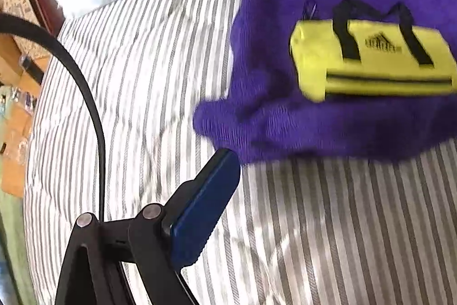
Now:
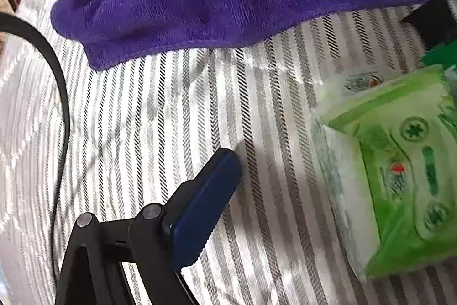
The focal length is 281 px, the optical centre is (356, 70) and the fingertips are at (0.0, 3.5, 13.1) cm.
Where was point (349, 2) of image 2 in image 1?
out of view
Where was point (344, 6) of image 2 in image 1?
out of view
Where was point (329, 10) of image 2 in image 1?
out of view
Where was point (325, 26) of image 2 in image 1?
[456, 149]
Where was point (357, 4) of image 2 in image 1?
out of view
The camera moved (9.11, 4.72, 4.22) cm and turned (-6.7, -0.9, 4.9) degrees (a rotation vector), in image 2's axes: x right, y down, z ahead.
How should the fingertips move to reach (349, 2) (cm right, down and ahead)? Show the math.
Match in image 1: out of view, so can't triangulate
Estimated depth ≈ 14.4 cm
Right of the camera = (x − centre x) × depth ÷ focal length = (349 − 356) × 14.4 ÷ 281 = -0.4 cm
Down from the camera = (y − centre y) × depth ÷ focal length = (2 − 70) × 14.4 ÷ 281 = -3.5 cm
From the fingertips = (right, down, depth) − fingertips = (-0.4, -3.5, 14.4) − (0.0, 3.5, 13.1) = (-0.4, -7.0, 1.3) cm
Between the fingers? no
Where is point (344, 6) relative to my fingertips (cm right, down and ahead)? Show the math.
Match in image 1: out of view, so can't triangulate
Estimated depth ≈ 14.5 cm
Right of the camera = (x − centre x) × depth ÷ focal length = (344 − 356) × 14.5 ÷ 281 = -0.6 cm
Down from the camera = (y − centre y) × depth ÷ focal length = (6 − 70) × 14.5 ÷ 281 = -3.3 cm
From the fingertips = (right, down, depth) − fingertips = (-0.6, -3.3, 14.5) − (0.0, 3.5, 13.1) = (-0.6, -6.8, 1.4) cm
Between the fingers? no
